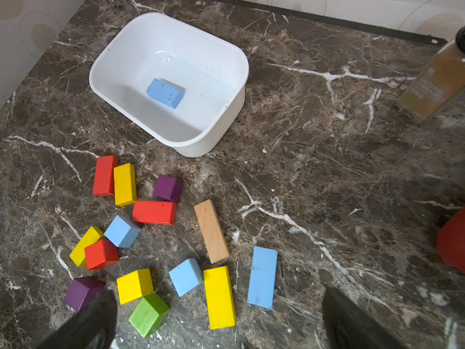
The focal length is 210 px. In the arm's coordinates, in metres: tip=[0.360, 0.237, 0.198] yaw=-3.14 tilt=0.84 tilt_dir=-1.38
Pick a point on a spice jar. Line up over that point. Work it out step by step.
Spice jar: at (452, 68)
Spot straight below the gripper: (248, 277)
Gap right in the picture: about 0.220 m
Gap up in the picture: about 0.191 m
Picture right, in the arm's axes = (cos(yaw), sin(yaw)) = (cos(-3.14), sin(-3.14)) = (-1.000, -0.002)
Picture up, in the arm's axes = (-sin(yaw), cos(yaw)) = (0.002, -1.000)
Move = gap right * picture right + gap up * picture up = 0.220 * (-1.000, -0.002) + 0.191 * (0.002, -1.000) = (-0.220, -0.191) m
Goal = tip + move = (0.360, 0.237) + (-0.220, -0.191) = (0.140, 0.046) m
Distance to move = sqrt((-0.220)^2 + (-0.191)^2) = 0.291 m
Already lined up (within 0.02 m)? 0.291 >= 0.02, so no
